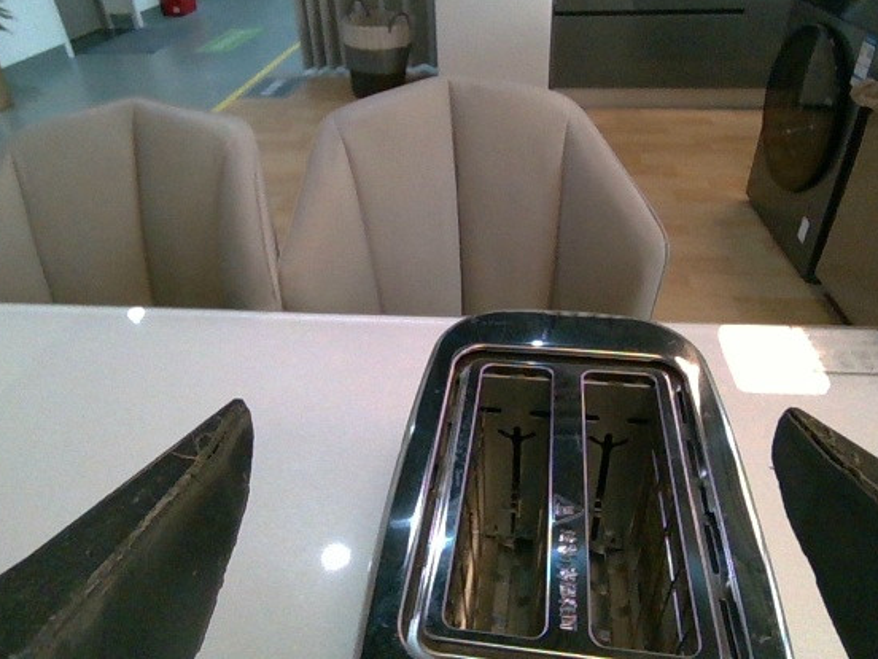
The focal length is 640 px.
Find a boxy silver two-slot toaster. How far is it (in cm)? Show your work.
Position in the image: (563, 508)
Opposite edges: (393, 484), (746, 484)
Size in the image = 746 − 393 = 353 px
True size ≈ 15.3 cm
Depth = focal length × true size / size in the image = 640 × 15.3 / 353 = 27.7 cm
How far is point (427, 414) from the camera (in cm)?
31.2
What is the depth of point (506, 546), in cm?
42.3
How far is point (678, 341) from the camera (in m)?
0.35
